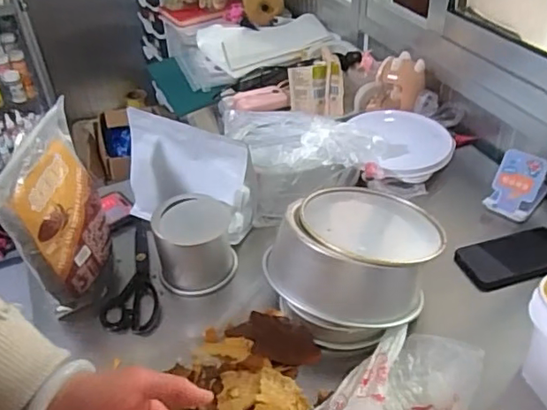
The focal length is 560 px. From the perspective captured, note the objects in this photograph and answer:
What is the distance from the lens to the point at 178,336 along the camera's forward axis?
781 mm

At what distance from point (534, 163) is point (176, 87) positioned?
864 mm

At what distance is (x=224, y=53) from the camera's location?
4.617 feet

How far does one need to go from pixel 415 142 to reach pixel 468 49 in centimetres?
19.5

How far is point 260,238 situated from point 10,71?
3.932 feet

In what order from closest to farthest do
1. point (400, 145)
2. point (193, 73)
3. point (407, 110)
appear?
1. point (400, 145)
2. point (407, 110)
3. point (193, 73)

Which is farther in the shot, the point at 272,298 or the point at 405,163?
the point at 405,163

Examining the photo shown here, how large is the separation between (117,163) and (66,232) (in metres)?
0.818

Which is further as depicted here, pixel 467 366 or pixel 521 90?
pixel 521 90

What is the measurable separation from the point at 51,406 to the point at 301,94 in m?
0.798

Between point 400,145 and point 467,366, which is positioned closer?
point 467,366

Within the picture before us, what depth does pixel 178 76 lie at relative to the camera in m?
1.415

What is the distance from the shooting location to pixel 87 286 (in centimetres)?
74.0

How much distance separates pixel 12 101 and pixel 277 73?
947 millimetres

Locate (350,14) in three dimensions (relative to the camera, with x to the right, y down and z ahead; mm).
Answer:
(193, -478, 1406)

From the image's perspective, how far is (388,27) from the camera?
117.7cm

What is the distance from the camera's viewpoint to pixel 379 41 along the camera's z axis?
122.4 centimetres

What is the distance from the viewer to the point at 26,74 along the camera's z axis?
1.679 meters

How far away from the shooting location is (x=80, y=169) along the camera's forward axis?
72.8 cm

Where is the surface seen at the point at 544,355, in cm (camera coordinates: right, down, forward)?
(30.1, 16.7, 62.2)

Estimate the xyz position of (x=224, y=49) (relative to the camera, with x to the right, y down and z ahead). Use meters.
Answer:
(-0.123, -0.395, 1.418)

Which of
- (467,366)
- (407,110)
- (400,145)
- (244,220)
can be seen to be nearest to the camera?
(467,366)

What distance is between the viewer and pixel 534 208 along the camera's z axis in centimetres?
85.5
